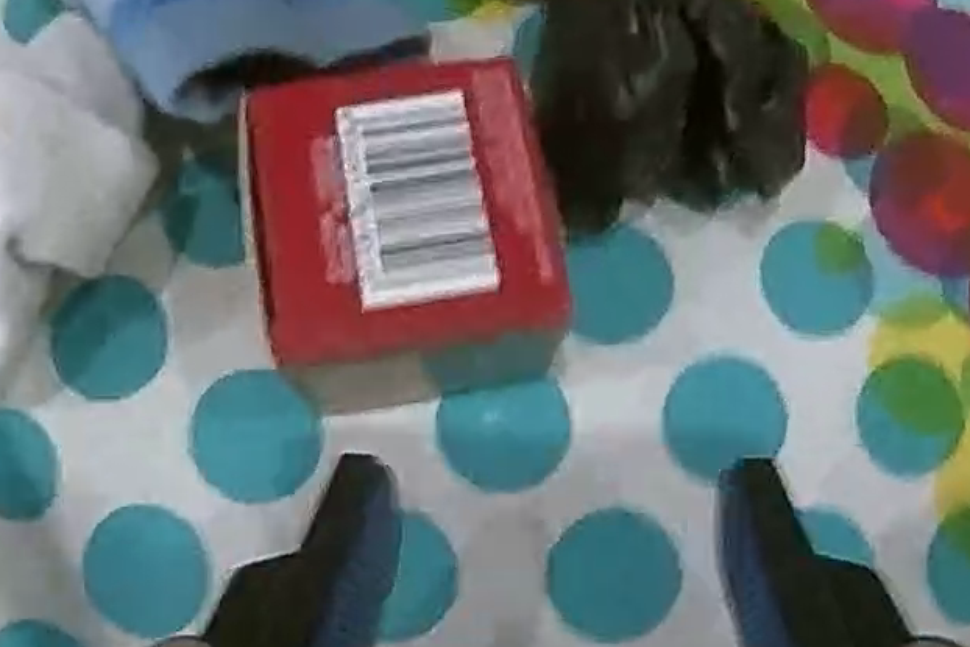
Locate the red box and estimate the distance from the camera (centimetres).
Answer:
(407,225), 13.6 centimeters
